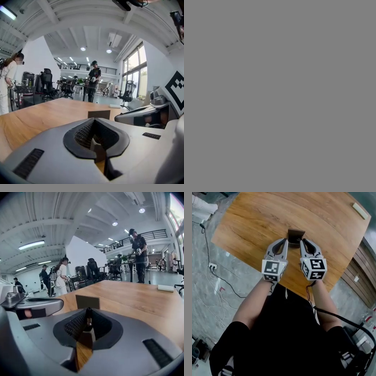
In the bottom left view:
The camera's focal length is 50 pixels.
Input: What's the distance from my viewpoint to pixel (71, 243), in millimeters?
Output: The depth is 2634 mm.
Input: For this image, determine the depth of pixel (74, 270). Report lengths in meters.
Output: I'd say 2.880 m.
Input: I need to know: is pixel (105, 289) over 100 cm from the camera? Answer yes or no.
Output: No
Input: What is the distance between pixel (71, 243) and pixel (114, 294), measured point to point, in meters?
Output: Somewhere around 3.623 m.
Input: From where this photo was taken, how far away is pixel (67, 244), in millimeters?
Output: 2304 mm from the camera.
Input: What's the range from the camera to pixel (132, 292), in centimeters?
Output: It's 38.7 cm away.
